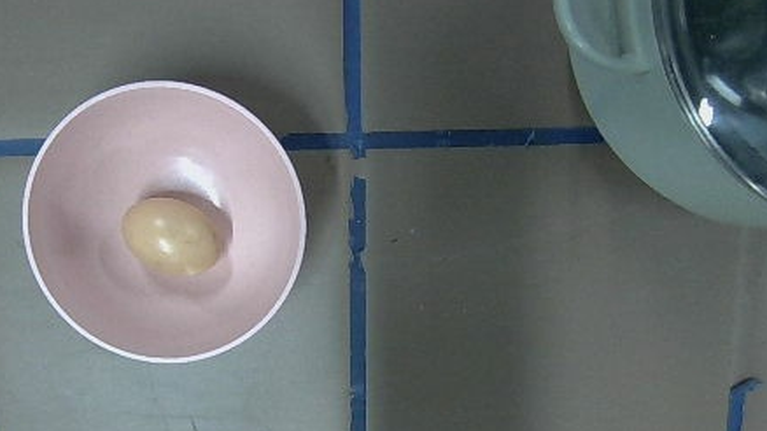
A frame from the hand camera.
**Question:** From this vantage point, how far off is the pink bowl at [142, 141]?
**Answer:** approx. 0.470 m

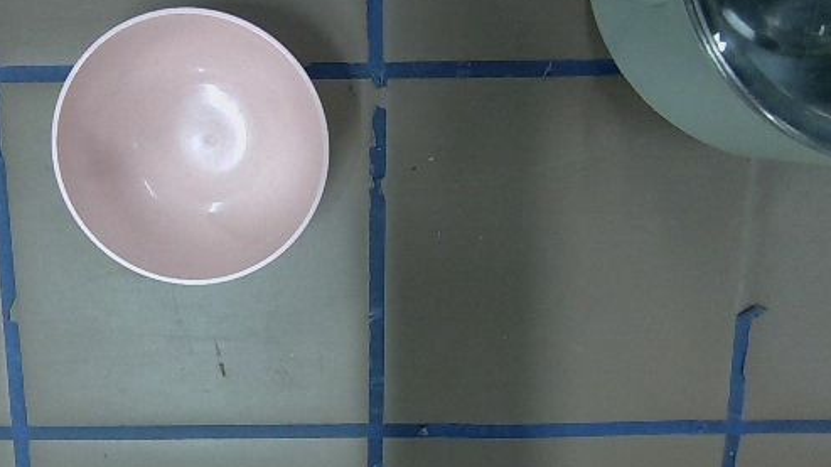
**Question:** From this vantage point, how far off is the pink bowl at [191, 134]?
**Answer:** approx. 0.478 m

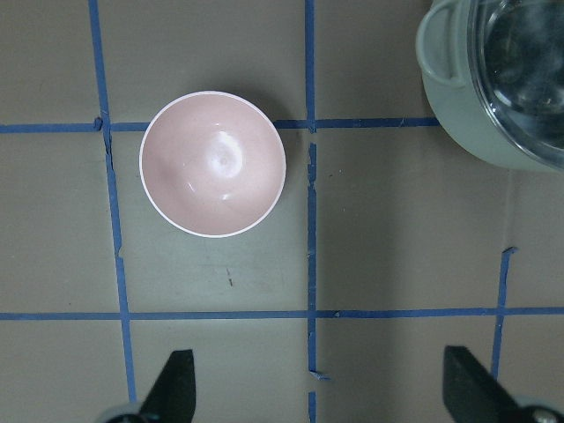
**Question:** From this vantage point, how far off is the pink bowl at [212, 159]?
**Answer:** approx. 0.474 m

